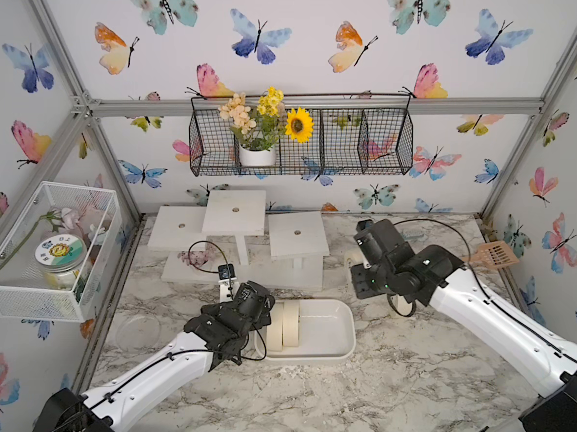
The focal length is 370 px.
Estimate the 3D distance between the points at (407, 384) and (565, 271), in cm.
48.8
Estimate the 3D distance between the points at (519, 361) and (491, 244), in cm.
78.2
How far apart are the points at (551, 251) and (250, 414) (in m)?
0.862
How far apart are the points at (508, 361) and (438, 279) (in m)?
0.134
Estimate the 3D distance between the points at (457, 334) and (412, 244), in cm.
31.2
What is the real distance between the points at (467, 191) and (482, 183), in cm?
4.7
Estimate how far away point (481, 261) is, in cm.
110.3
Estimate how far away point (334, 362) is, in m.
0.905
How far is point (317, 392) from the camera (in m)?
0.867
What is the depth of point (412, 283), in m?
0.529
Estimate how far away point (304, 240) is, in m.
0.953
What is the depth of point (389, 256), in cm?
58.0
